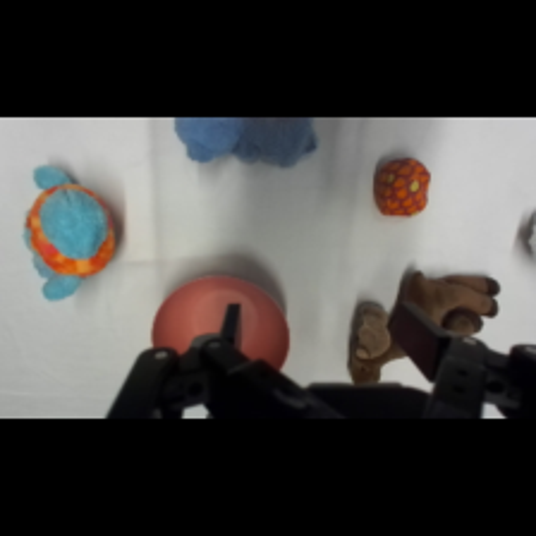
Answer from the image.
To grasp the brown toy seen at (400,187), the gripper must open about 5.4 centimetres.
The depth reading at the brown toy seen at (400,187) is 32.1 centimetres.
